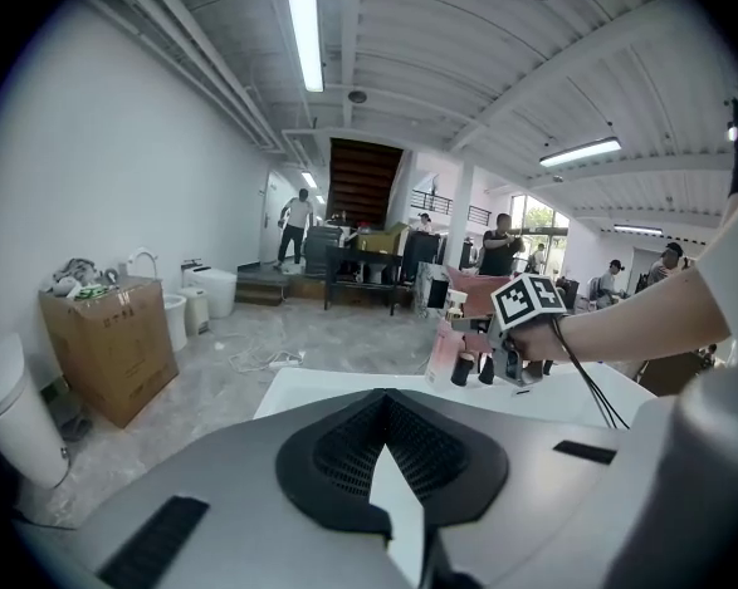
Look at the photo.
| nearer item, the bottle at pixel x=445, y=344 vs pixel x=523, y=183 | The bottle at pixel x=445, y=344 |
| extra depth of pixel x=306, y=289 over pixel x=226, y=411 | 2.06 m |
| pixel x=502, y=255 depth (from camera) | 2.09 m |
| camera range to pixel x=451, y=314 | 0.43 m |
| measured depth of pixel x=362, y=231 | 2.99 m |
